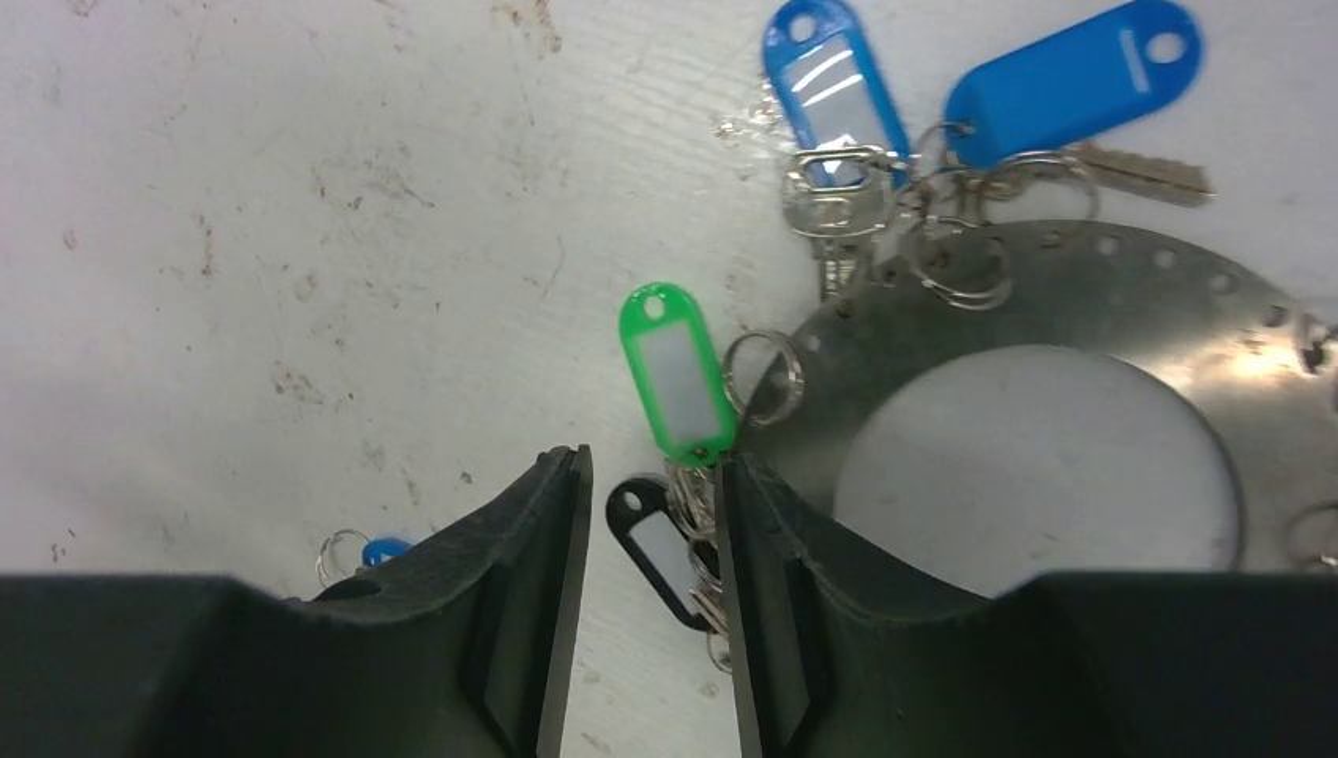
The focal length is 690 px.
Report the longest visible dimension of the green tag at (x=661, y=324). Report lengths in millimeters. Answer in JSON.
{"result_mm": 49}
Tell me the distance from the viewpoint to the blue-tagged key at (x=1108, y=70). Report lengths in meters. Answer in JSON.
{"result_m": 0.136}
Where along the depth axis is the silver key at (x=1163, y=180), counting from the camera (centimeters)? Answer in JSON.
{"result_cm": 13.9}
